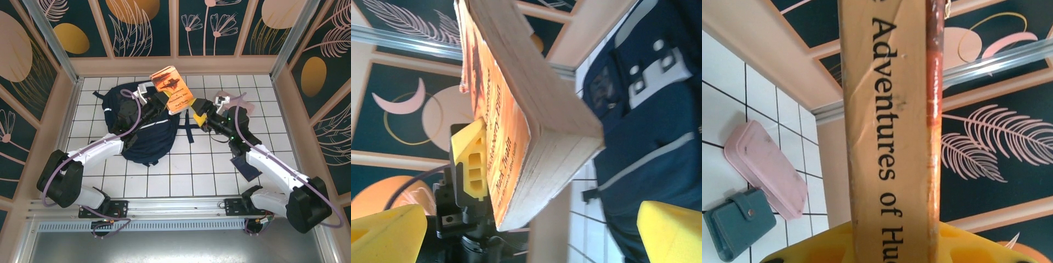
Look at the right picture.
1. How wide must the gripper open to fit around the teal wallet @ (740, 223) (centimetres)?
The teal wallet @ (740, 223): about 10.3 centimetres.
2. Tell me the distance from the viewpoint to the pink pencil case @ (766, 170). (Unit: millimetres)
443 millimetres, roughly.
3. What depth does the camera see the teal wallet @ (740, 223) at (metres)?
The teal wallet @ (740, 223) sits about 0.372 metres away.
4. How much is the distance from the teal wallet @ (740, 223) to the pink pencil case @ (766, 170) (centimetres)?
Somewhere around 9.9 centimetres.
